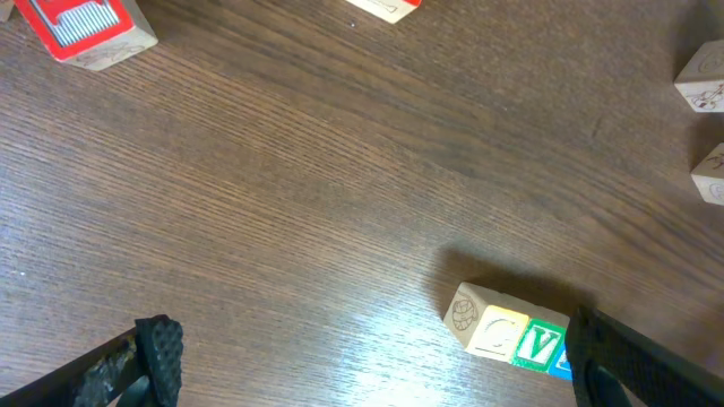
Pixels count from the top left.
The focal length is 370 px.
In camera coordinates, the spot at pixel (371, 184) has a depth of 19.6 cm.
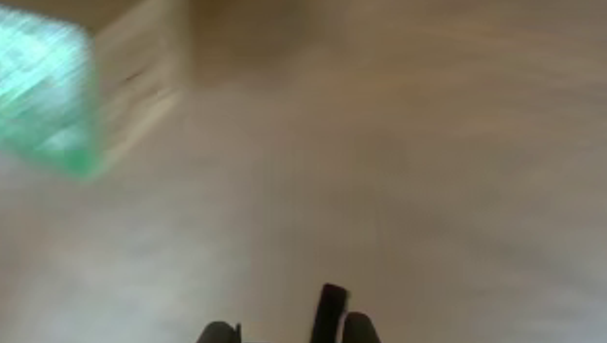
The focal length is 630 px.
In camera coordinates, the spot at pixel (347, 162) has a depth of 12.9 cm.
